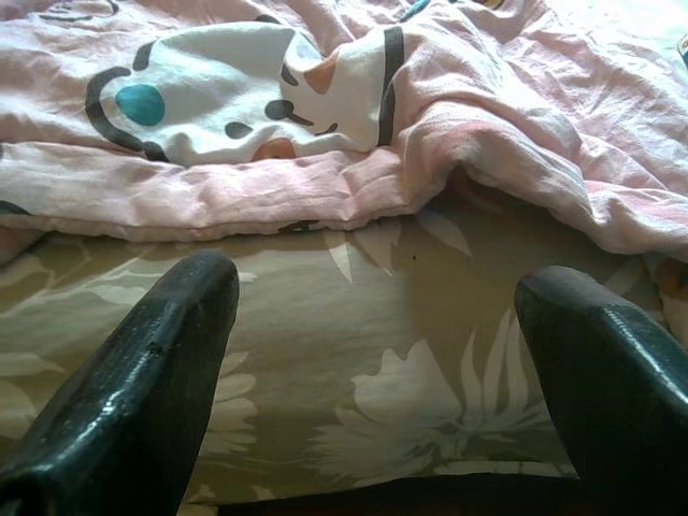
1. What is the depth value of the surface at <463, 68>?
Around 22.5 cm.
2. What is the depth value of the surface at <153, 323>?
Around 6.7 cm.
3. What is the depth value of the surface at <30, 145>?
Around 23.4 cm.
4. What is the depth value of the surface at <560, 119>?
Around 21.7 cm.
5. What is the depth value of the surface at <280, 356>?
Around 22.1 cm.
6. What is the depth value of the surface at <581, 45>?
Around 27.4 cm.
